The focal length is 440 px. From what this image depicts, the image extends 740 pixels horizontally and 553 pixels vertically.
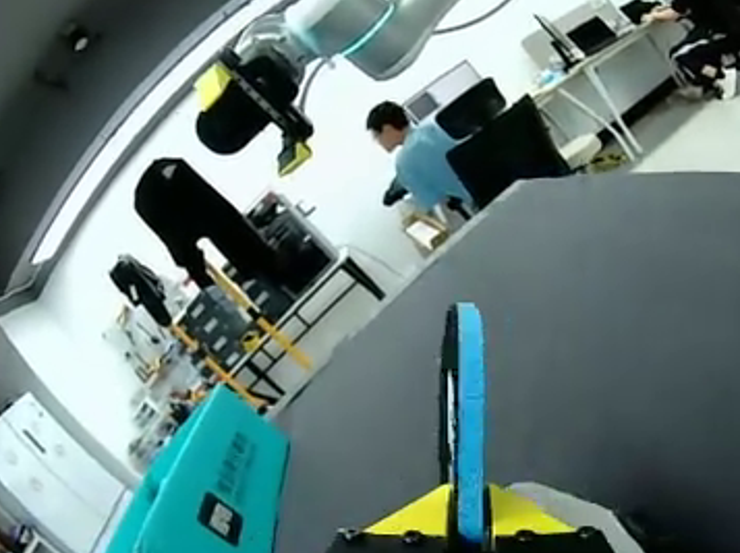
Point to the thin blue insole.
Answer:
(465, 402)

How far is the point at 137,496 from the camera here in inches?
25.63

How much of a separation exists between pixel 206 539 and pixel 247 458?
191 millimetres

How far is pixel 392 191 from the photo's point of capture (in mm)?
2823

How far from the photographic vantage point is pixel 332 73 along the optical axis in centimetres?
300.6

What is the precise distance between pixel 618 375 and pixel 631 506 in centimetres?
11.1

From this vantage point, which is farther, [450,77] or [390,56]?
[450,77]

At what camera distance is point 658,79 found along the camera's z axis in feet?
9.962

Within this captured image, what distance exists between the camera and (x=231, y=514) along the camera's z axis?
0.456 m

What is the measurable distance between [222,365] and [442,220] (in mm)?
1733

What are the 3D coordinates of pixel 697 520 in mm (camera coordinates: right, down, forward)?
(154, 119, 144)

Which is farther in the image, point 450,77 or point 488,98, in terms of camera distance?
point 450,77

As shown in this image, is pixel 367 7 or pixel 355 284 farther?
pixel 355 284

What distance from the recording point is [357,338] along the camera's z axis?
87.8 cm

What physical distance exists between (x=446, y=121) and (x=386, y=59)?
1.149 metres

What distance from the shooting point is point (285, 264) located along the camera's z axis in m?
2.748

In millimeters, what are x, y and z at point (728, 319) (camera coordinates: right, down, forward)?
(237, 24, 220)

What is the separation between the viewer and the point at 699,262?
285mm
